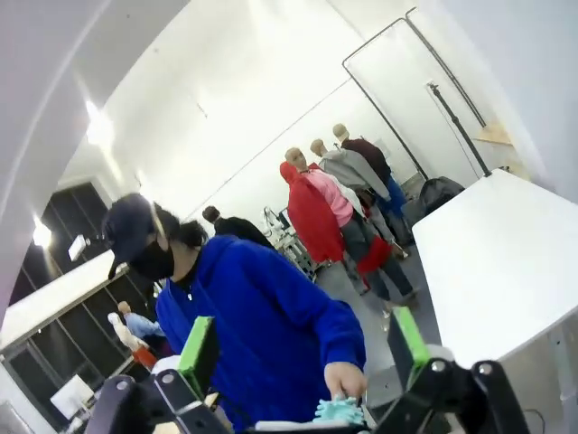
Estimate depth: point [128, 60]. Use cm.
Depth: 155.5 cm.

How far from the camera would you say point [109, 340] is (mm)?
6264 mm.

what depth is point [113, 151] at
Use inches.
222.8 in or so.

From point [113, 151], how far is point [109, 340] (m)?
I get 4.169 m.

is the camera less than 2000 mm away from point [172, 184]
nope

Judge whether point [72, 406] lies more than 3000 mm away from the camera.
yep

